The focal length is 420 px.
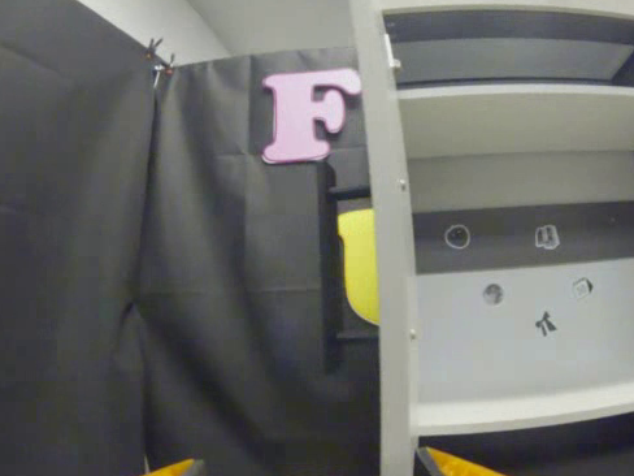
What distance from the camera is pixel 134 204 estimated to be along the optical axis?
1035 millimetres

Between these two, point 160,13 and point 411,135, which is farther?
point 160,13

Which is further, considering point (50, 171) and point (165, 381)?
point (165, 381)

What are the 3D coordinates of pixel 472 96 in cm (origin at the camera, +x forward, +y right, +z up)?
(52.5, 21.8, 22.5)

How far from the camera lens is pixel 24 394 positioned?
23.30 inches

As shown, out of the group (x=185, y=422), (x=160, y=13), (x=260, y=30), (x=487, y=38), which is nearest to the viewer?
(x=487, y=38)

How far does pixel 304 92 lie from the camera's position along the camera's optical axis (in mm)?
1139

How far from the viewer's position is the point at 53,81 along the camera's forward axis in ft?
2.57

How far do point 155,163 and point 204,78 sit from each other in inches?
13.81

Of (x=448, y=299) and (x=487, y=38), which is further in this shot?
(x=448, y=299)

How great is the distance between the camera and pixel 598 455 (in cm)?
53.6

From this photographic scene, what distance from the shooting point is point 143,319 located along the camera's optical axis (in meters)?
0.98

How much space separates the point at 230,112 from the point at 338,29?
2086 mm

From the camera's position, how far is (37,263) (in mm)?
703

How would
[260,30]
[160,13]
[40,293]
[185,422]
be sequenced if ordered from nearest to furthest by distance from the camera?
[40,293] → [185,422] → [160,13] → [260,30]

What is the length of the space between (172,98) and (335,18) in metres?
1.97

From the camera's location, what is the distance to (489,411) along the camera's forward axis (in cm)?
47.7

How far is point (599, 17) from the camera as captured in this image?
47.6cm

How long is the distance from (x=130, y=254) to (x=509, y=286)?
0.88 m

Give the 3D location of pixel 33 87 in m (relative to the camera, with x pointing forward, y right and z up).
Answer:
(0.722, -0.635, 0.393)

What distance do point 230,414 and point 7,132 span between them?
2.921 feet

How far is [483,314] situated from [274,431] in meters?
0.58

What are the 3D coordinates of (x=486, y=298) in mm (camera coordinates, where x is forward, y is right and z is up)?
(713, 313, -124)
